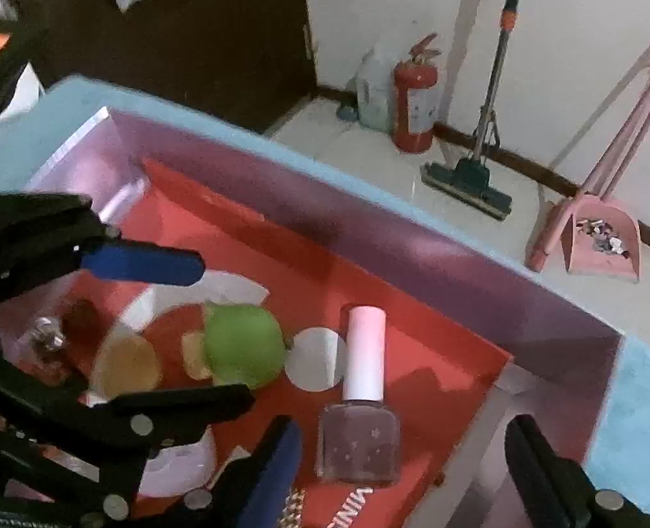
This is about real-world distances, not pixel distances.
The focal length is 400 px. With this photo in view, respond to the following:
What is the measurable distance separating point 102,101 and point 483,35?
0.927m

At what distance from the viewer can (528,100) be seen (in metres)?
0.939

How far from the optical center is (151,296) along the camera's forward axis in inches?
8.76

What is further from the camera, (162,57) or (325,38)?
(325,38)

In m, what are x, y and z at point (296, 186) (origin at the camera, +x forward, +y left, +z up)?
(0.169, 0.013, 0.033)

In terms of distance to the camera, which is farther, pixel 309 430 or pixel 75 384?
pixel 75 384

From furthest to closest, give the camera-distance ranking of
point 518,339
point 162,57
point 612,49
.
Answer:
point 162,57
point 612,49
point 518,339

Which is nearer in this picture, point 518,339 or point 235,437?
point 518,339

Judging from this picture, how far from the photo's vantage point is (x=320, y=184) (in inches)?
6.19

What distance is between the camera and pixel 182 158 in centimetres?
21.8

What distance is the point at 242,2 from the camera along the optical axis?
37.24 inches

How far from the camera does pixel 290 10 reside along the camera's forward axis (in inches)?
43.54

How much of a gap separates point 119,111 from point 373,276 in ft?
0.650

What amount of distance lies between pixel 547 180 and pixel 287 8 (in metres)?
1.001

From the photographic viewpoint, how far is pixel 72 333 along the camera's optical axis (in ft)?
0.662

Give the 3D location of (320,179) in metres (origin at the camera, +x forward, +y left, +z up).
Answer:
(0.156, 0.003, 0.034)

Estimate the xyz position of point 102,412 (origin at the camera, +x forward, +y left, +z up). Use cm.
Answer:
(9.8, 6.8, -4.0)

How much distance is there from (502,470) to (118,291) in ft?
0.789

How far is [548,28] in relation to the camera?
28.99 inches

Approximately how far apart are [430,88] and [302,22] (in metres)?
0.519

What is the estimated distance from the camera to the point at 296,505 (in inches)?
5.41

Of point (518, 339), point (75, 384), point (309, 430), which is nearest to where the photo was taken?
point (518, 339)

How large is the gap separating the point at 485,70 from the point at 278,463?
3.771 feet
